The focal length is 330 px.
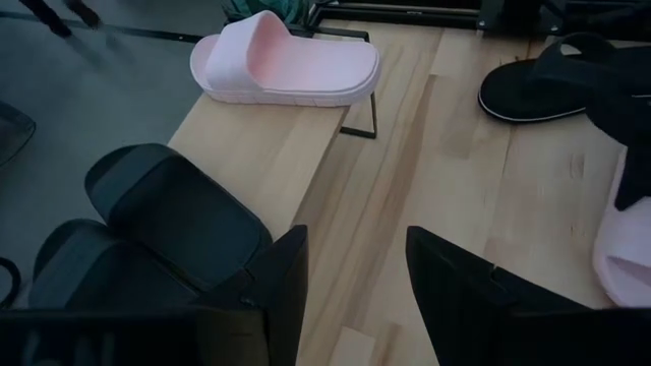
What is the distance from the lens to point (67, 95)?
86.15 inches

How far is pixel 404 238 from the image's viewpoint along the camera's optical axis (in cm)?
43.0

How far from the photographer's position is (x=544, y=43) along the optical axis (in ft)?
1.741

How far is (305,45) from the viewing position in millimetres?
382

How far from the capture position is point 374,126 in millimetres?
505

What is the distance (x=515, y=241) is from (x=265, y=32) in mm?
386

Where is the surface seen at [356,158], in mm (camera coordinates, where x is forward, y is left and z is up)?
(504, -44, 43)

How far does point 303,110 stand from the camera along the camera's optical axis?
0.375 meters

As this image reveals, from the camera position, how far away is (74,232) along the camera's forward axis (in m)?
0.297

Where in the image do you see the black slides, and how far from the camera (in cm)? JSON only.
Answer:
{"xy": [174, 218], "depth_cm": 30.3}

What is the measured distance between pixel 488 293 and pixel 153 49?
8.853 ft

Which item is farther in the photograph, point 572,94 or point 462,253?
point 572,94

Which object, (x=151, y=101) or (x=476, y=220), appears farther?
(x=151, y=101)

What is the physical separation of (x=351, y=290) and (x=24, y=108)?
2.815 m

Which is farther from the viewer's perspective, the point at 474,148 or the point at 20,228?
the point at 20,228

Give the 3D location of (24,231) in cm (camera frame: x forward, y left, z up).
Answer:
(169.3, 157.4, -23.4)

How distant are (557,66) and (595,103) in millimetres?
151

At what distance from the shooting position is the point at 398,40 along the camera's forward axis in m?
0.607
